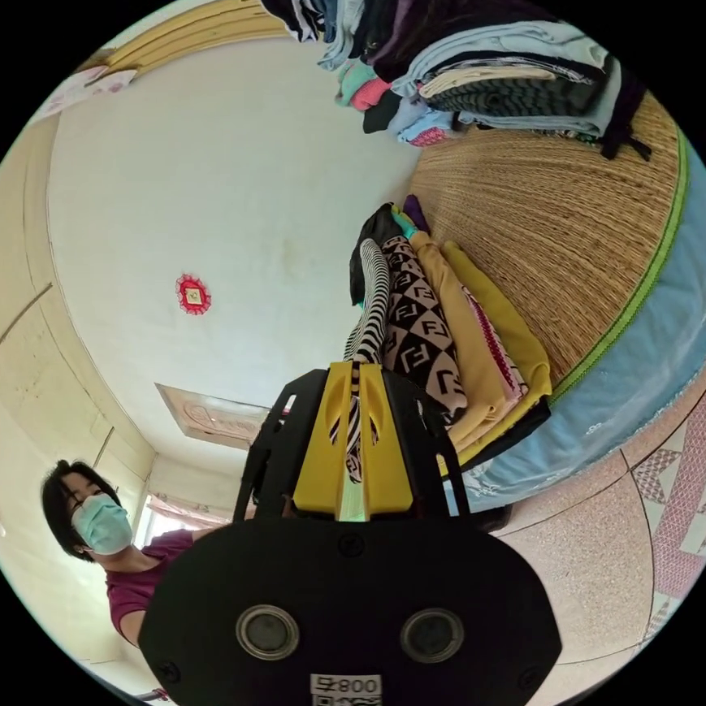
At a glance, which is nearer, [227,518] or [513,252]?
[513,252]

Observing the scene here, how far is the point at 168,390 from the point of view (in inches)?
76.02

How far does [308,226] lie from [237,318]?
0.758 meters

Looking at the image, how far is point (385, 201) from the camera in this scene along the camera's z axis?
0.959m

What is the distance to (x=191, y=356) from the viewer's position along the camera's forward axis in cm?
159.3

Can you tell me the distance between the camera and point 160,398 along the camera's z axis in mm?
1994

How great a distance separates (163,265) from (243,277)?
58.6cm

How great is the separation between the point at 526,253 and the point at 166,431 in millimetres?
3949

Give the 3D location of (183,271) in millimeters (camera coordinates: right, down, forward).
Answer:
(-1051, -521, 1137)

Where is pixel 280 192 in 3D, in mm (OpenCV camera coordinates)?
(-346, -778, 920)

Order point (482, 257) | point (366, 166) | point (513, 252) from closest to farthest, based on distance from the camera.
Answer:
point (513, 252)
point (482, 257)
point (366, 166)

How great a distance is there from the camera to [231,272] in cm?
117.8

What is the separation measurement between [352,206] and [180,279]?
1131 millimetres

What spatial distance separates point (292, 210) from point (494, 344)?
1.131m

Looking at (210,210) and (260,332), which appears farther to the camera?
(260,332)

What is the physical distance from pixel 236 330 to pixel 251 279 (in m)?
0.417

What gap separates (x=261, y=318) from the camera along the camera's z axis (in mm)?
1387

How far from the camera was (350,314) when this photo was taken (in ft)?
4.546

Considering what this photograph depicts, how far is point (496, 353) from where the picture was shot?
20.0 cm

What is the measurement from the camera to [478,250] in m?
0.357

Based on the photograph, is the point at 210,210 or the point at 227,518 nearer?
the point at 210,210

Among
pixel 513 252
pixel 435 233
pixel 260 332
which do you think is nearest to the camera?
pixel 513 252

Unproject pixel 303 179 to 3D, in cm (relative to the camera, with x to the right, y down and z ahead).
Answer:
(-23.1, -82.2, 88.4)
